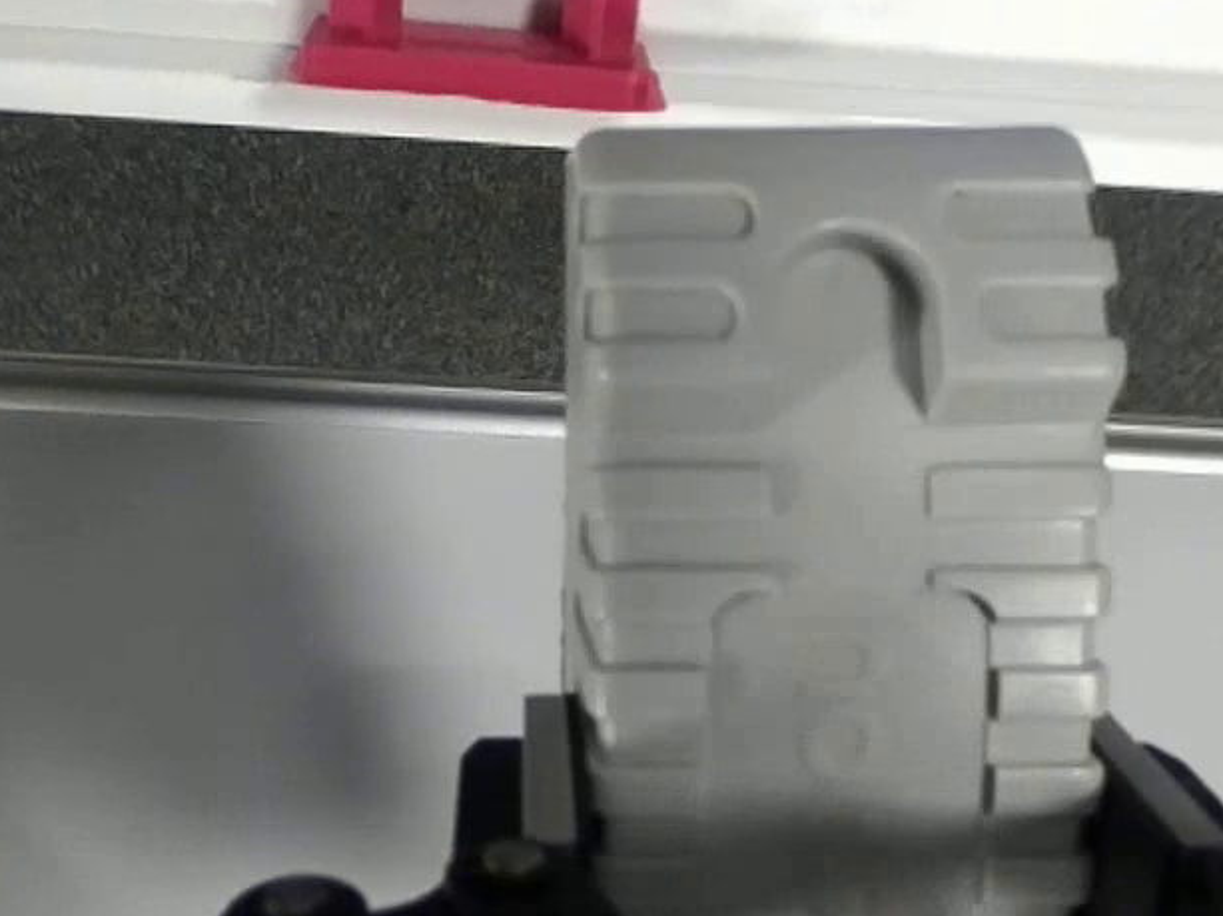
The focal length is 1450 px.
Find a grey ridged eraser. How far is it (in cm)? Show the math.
Position in the image: (846, 497)
Edges: (563, 603), (1103, 609)
Size in the image = √((1103 − 563)² + (609 − 603)²) = 540 px
Real size ≈ 5.4 cm
Depth = focal length × real size ÷ size in the image = 1450 × 5.4 ÷ 540 = 14.5 cm
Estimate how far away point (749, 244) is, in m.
0.14
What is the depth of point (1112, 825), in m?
0.15
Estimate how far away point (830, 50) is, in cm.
65.5
